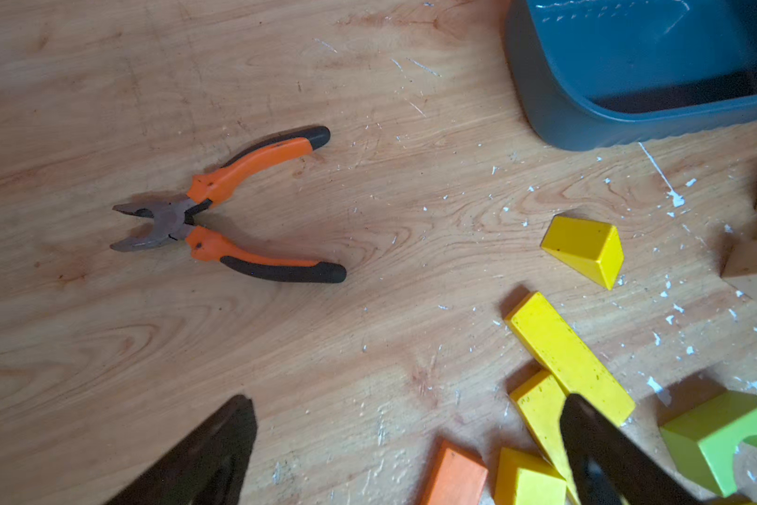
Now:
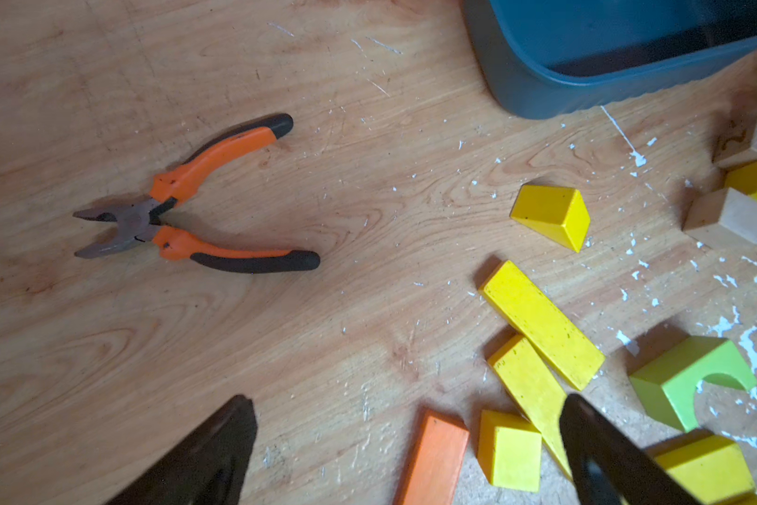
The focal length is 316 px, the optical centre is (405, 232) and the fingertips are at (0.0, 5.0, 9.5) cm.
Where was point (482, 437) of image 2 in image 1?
[500, 477]
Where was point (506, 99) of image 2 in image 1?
[542, 128]
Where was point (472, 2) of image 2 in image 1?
[514, 31]
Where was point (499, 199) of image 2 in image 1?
[530, 228]
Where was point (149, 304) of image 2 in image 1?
[175, 302]
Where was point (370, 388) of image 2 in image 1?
[387, 411]
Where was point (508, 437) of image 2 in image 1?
[531, 481]
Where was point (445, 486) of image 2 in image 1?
out of view
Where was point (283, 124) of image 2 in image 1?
[320, 136]
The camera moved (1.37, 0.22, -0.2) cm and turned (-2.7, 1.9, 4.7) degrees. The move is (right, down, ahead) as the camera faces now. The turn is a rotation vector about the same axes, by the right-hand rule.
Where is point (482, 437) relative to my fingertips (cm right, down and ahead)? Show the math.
Same point in image 1: (500, 477)
Lens distortion: small
Without the rotation = (500, 477) rotated by (2.7, -1.9, -4.7) degrees = (504, 444)
Shift in x = 504 - 482 = 22 px
Pixels from centre = 504 - 405 = 99 px
Depth = (focal length · move right - pixels from centre · move ahead) / shift = (316 · 1.37 - 99 · (-0.2)) / 22 = (432.92 - (-19.8)) / 22 = 452.72 / 22 = 20.6 cm
Right of the camera ≈ 5.0 cm
Down from the camera ≈ 12.6 cm
Offset = (right, down, depth) - fingertips = (5.0, 12.6, 20.6) - (0.0, 5.0, 9.5) = (5.0, 7.6, 11.1) cm
Between the fingers? no
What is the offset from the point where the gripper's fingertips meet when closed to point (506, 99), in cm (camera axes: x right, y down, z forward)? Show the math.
Same point in image 1: (542, 128)
Lens distortion: small, but non-square pixels can throw off triangulation
Estimated depth ≈ 24.6 cm
Right of the camera ≈ 7.8 cm
Down from the camera ≈ -9.7 cm
Offset = (right, down, depth) - fingertips = (7.8, -9.7, 24.6) - (0.0, 5.0, 9.5) = (7.8, -14.7, 15.1) cm
Between the fingers? no
